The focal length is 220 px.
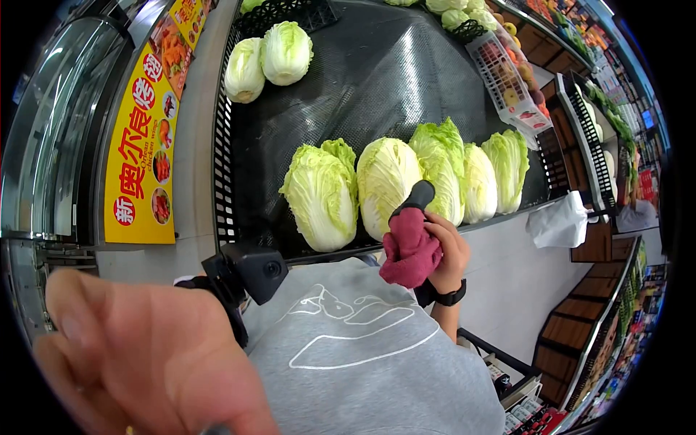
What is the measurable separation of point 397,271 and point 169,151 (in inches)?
61.27

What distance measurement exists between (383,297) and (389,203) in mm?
184

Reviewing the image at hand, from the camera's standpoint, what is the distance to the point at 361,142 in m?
0.538

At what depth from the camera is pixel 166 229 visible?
102.3 cm

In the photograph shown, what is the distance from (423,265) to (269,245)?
0.427 metres

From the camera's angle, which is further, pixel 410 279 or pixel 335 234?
pixel 335 234

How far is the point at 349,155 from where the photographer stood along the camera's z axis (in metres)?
0.515

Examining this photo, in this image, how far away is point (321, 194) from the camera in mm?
443

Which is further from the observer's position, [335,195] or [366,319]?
[335,195]

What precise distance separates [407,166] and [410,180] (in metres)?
0.028

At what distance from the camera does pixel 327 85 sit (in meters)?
0.538

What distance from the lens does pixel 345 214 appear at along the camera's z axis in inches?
18.77

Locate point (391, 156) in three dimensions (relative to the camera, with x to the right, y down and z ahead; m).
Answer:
(0.107, -0.094, 0.419)

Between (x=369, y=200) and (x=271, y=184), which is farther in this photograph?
(x=271, y=184)

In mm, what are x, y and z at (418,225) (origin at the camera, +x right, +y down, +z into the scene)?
(108, 27, 277)

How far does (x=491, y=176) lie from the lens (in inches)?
18.61

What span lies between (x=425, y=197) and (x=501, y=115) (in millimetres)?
476

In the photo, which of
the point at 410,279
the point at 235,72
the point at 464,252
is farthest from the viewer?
the point at 235,72

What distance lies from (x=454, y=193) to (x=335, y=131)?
317 mm

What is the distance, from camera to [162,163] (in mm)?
1058

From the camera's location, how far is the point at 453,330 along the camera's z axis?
12.50 inches

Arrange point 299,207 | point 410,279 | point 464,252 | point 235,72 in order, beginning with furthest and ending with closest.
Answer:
point 235,72, point 299,207, point 464,252, point 410,279

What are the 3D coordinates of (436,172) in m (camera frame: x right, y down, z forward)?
(0.211, -0.070, 0.433)
